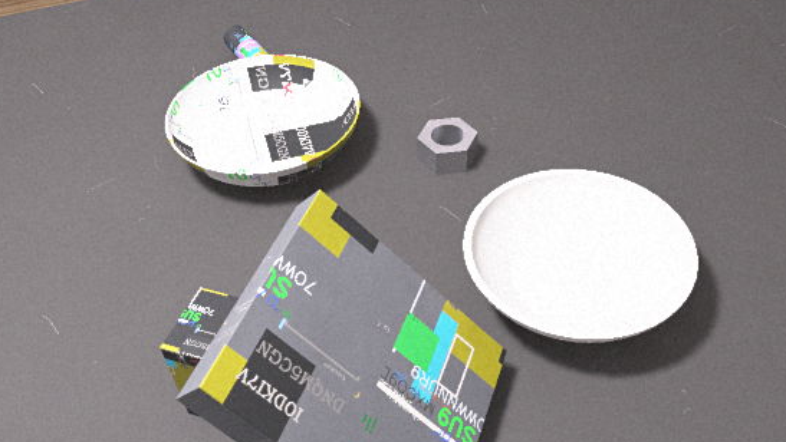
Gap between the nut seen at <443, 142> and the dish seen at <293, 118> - 4.5 centimeters
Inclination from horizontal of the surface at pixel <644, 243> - 41°
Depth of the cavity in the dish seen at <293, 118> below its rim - 2.7 centimeters
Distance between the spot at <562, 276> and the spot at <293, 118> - 25.1 centimeters
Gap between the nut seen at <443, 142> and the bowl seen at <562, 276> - 5.9 centimeters
